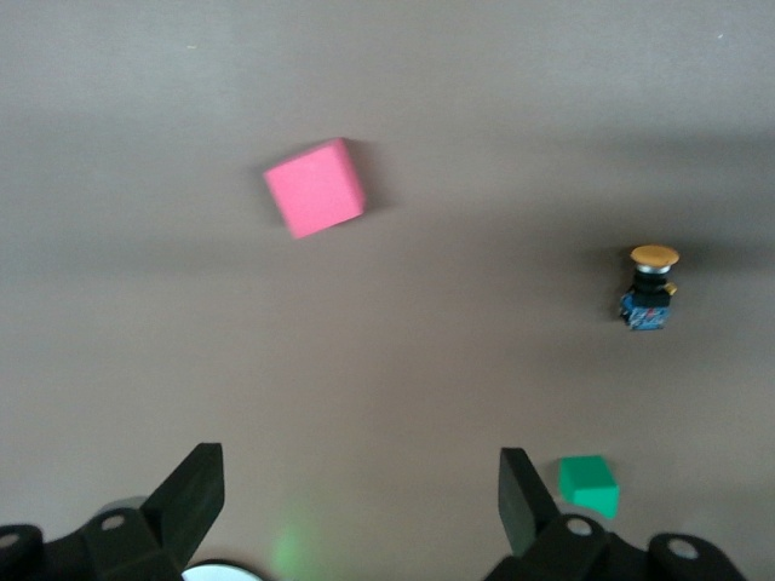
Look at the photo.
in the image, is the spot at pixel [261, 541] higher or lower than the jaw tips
lower
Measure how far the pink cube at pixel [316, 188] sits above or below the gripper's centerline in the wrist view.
up 12.9 centimetres
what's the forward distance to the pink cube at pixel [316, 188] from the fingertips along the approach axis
about 22.2 centimetres
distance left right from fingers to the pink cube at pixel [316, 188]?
left 5.0 centimetres
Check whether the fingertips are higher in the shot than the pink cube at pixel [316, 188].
no
